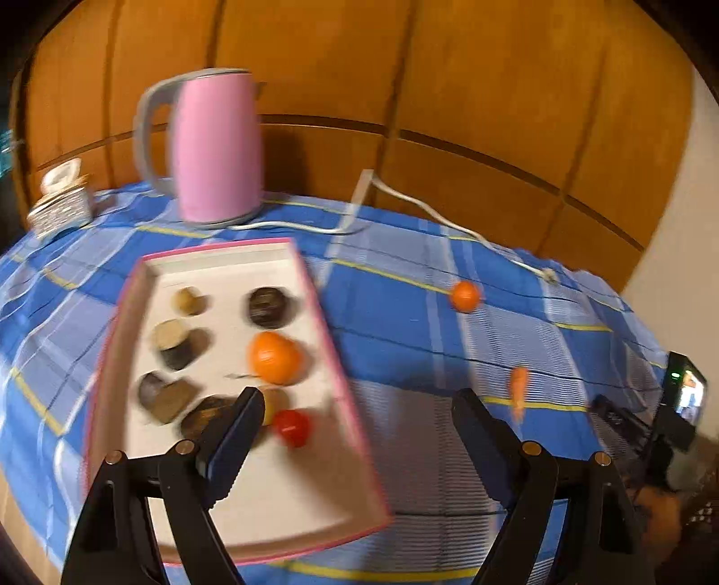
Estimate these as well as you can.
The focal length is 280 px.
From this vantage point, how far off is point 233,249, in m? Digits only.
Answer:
0.290
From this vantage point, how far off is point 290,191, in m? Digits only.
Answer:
0.506
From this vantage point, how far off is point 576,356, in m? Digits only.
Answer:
0.301
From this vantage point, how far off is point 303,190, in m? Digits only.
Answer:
0.505
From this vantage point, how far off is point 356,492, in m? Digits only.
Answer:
0.151
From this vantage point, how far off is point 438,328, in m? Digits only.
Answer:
0.294
